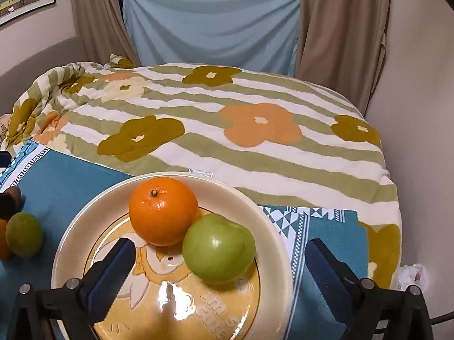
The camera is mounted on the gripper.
(1) If the cream plate at (66, 244) were pushed to the left in the image, would it end up nearer the photo's centre?
Solution: no
(2) Is it true that the part of the cream plate at (66, 244) is anywhere but the left half of the image?
Solution: no
